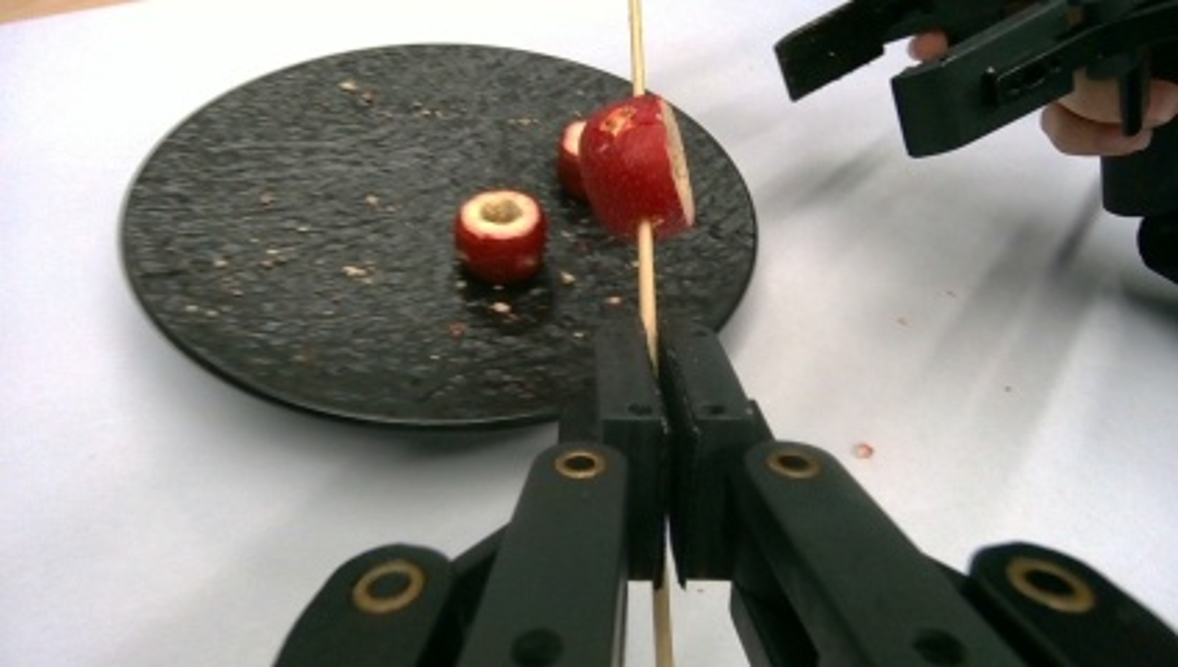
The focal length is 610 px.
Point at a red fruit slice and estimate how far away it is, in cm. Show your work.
Location: (501, 220)
Edge pixels: (500, 190), (500, 282)
Size in the image = 282 − 190 = 92 px
Real size ≈ 3.2 cm
Depth = focal length × real size / size in the image = 610 × 3.2 / 92 = 21.2 cm
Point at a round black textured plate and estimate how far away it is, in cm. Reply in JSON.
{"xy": [295, 195], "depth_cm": 21.2}
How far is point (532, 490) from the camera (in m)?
0.067
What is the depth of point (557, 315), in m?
0.189
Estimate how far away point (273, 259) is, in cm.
18.9
